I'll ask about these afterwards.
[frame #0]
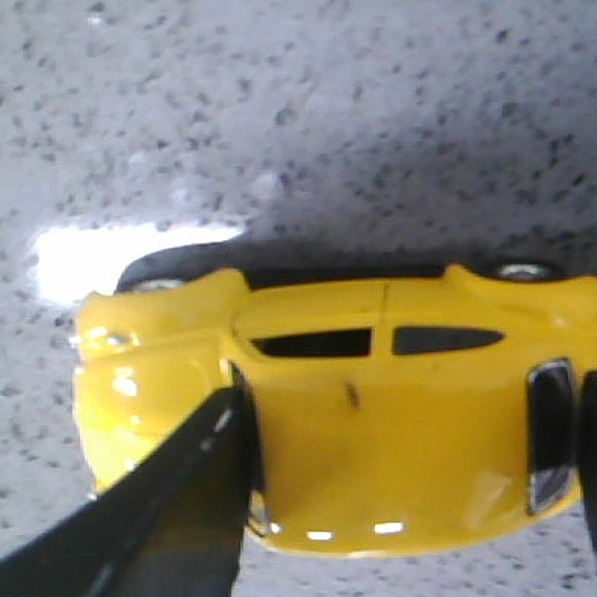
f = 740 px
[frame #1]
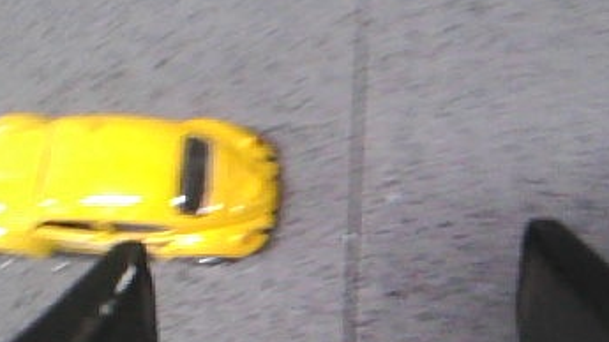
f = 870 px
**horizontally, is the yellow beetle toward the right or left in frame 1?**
left

